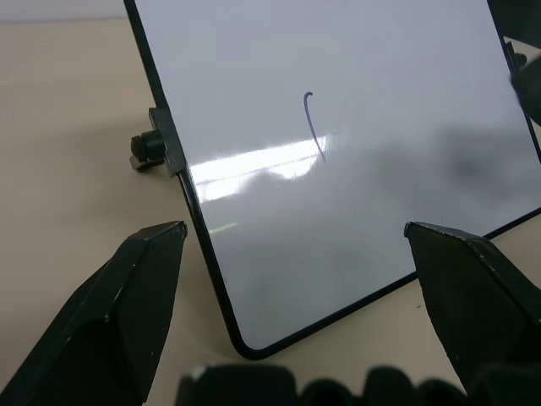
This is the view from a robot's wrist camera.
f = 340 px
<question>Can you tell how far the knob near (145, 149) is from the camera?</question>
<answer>15.4 centimeters.</answer>
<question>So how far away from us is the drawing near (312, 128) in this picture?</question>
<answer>18.8 centimeters.</answer>
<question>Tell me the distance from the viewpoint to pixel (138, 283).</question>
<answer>6.8 centimeters.</answer>
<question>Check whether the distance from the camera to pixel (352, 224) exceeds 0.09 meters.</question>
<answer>Yes.</answer>
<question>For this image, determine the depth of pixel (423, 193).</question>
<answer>21.0 centimeters.</answer>
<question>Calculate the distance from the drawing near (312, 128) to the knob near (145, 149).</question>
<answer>8.9 centimeters.</answer>
